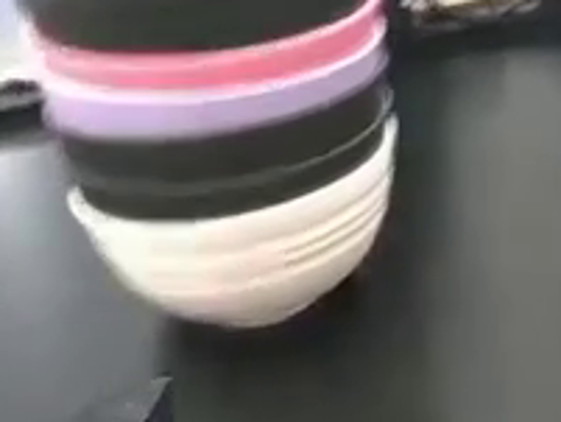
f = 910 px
Depth difference? the spot at pixel <559, 194> vs. the spot at pixel <283, 208>. Give it in m. Answer: 0.122
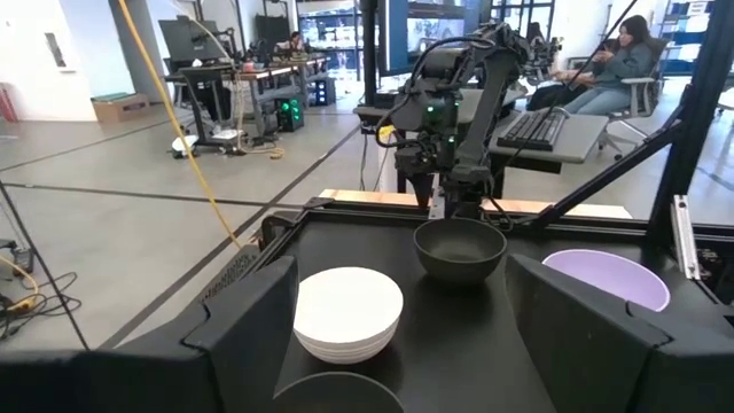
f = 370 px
Depth difference? the spot at pixel <23, 254> vs. the spot at pixel <508, 33>. Give it in m. Answer: 1.606
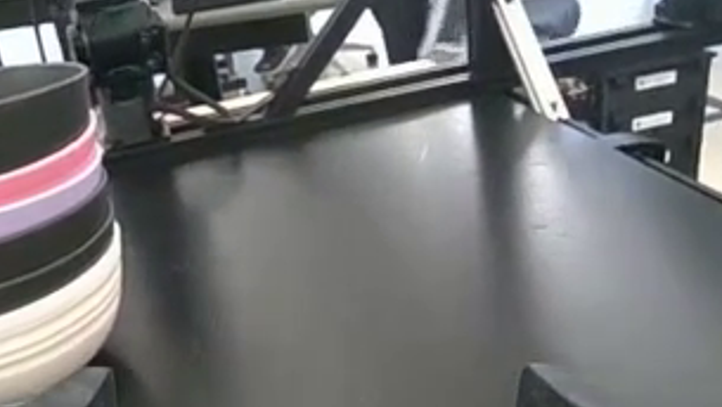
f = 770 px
Depth difference? the spot at pixel <682, 69> vs. the spot at pixel <185, 138>. Give it in m. Answer: 0.128
